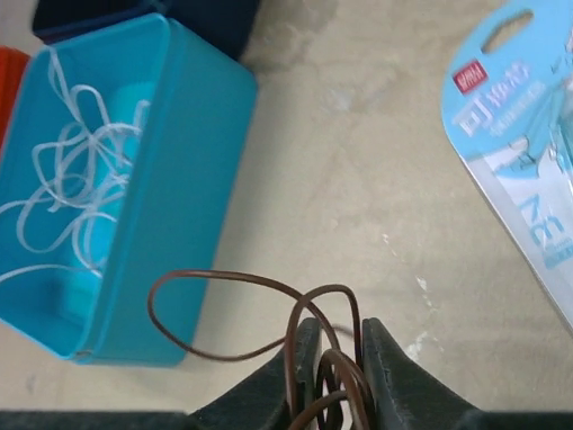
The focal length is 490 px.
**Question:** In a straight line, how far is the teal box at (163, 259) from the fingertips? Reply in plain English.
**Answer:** The Euclidean distance from the gripper fingertips to the teal box at (163, 259) is 14.1cm.

